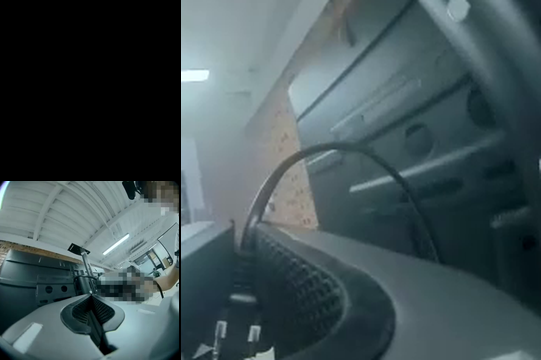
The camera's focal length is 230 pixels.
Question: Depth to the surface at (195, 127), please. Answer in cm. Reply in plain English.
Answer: The camera is 269 cm from the surface at (195, 127).

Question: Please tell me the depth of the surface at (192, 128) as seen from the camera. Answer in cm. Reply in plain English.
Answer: The surface at (192, 128) sits about 268 cm away.

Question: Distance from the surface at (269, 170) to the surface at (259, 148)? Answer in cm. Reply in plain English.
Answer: Around 32 cm.

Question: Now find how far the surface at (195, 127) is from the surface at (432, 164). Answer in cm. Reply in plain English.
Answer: About 344 cm, straight-line.

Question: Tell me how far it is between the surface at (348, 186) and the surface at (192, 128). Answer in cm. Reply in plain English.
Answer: 326 cm

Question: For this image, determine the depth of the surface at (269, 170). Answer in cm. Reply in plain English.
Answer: 241 cm or so.

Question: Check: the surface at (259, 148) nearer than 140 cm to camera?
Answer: no

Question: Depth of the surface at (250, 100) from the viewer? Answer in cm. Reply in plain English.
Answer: I'd say 255 cm.

